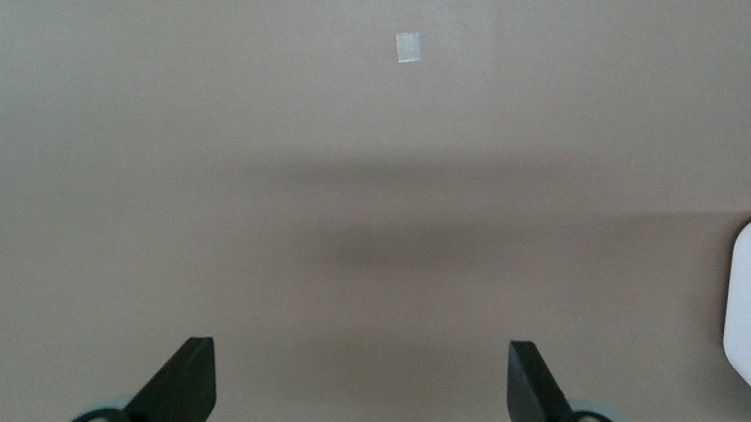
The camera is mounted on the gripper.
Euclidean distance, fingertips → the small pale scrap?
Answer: 41 centimeters.
